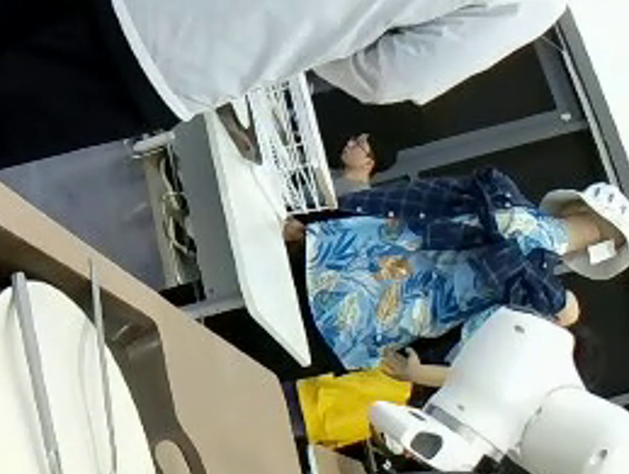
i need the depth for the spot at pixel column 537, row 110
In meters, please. About 5.13 m
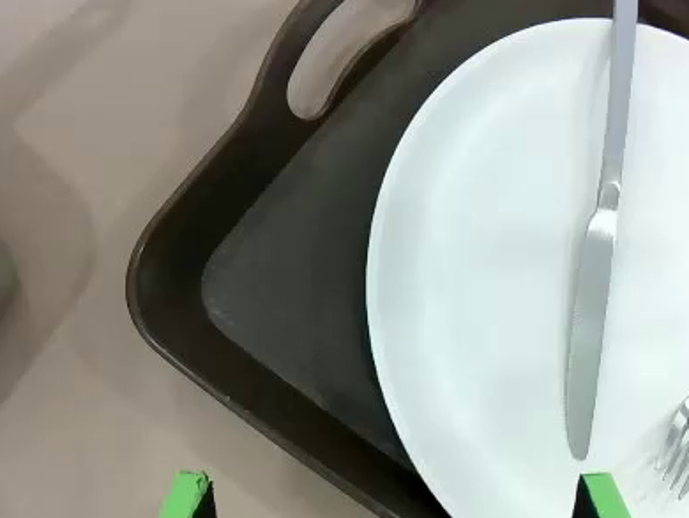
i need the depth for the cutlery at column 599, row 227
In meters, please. About 0.25 m
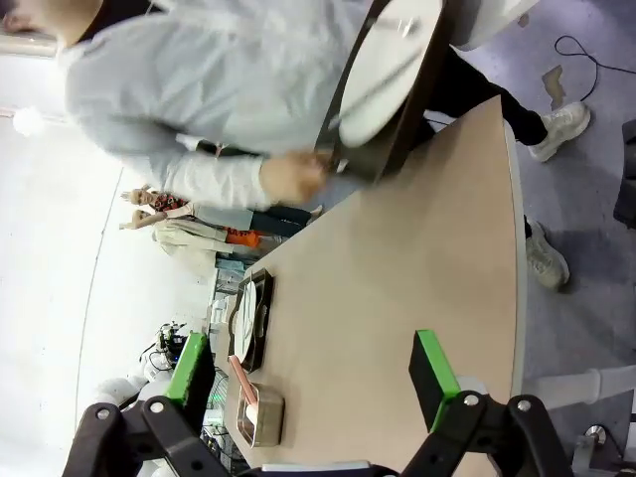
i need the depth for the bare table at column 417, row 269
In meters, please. About 0.39 m
